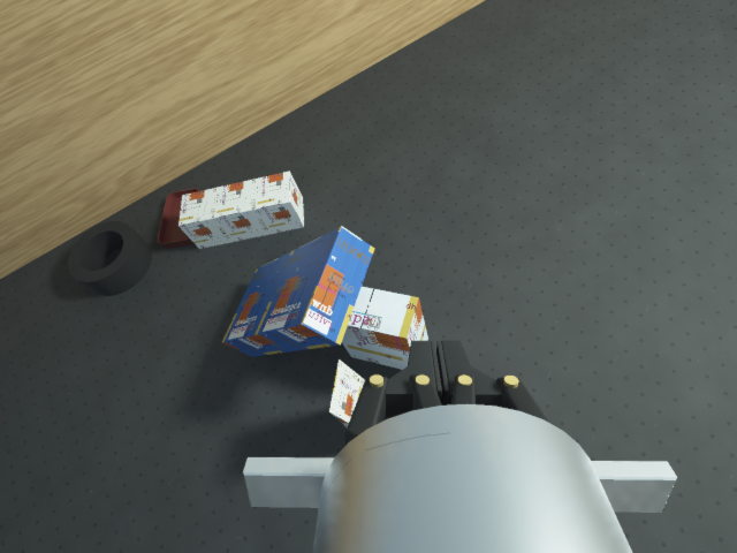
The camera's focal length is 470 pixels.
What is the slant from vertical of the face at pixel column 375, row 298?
approx. 90 deg

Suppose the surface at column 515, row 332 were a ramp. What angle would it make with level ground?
approx. 0 deg

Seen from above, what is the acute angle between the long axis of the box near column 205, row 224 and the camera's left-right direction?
approx. 6 deg

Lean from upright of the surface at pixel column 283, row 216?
approx. 0 deg

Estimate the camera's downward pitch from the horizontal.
approx. 58 deg

